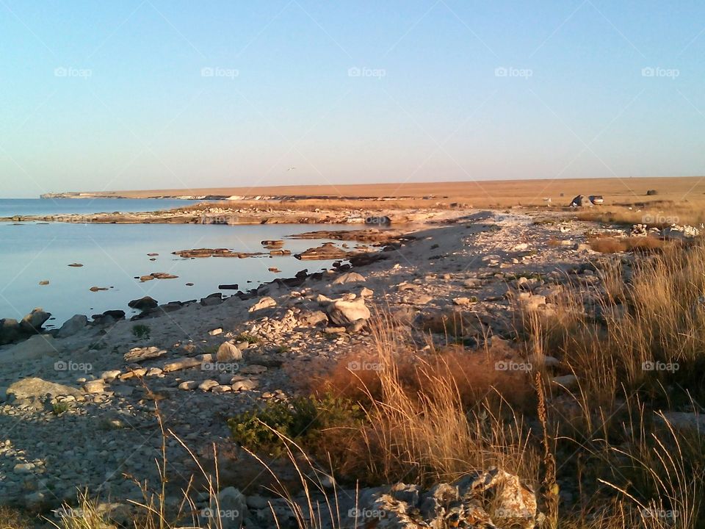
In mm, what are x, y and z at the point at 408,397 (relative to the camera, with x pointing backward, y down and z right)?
(-5055, 1242, 523)

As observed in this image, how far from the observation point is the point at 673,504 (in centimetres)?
316

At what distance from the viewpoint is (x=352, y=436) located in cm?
459

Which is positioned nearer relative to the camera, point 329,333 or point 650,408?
point 650,408

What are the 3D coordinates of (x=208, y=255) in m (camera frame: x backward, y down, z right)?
(-27.83, -0.47, -7.36)

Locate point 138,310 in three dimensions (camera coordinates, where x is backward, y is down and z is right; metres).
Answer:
(-16.03, 1.36, -6.33)

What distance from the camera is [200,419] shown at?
569cm

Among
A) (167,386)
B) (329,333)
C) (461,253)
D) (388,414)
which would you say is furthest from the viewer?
(461,253)

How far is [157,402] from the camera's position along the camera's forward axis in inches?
243

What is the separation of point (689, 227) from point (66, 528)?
20364mm

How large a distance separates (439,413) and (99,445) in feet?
10.5

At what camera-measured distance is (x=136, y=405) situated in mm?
6133

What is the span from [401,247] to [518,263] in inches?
533

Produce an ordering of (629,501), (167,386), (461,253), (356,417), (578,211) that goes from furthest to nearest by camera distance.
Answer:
(578,211), (461,253), (167,386), (356,417), (629,501)

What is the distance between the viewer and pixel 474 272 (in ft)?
47.3

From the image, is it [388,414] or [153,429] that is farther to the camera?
[153,429]

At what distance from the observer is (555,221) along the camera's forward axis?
94.1 ft

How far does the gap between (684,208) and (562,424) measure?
29489mm

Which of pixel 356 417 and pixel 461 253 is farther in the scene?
pixel 461 253

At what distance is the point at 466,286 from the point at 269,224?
37951 mm

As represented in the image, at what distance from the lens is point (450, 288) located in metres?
12.0

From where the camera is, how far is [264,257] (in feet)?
88.3

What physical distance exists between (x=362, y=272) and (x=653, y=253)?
931 centimetres
